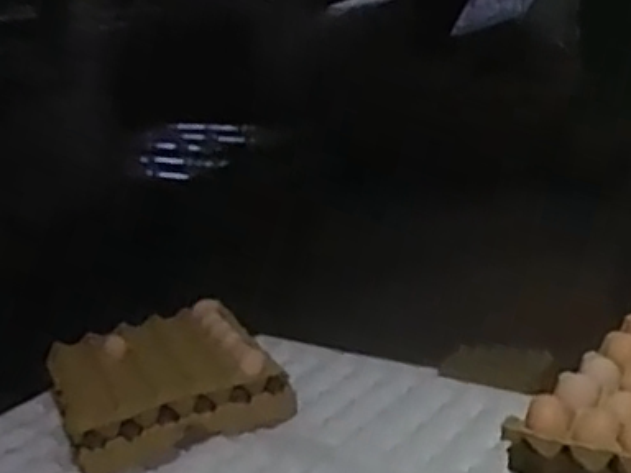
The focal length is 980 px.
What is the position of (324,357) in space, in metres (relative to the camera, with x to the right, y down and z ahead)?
(0.015, 0.191, 1.520)

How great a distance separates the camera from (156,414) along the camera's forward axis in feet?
4.189

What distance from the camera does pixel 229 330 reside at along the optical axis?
1.432m

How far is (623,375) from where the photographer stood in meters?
0.932

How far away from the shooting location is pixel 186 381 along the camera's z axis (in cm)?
131.7

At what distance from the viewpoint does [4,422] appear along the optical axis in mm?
1496

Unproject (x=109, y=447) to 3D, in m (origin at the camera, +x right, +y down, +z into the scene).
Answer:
(-0.266, 0.276, 1.267)

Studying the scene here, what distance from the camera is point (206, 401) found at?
4.299ft

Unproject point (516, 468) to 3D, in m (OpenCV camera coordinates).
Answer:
(0.199, 0.230, 0.937)

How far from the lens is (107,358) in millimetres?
1412

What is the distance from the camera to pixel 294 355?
151.8cm

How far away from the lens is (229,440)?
129.4 centimetres
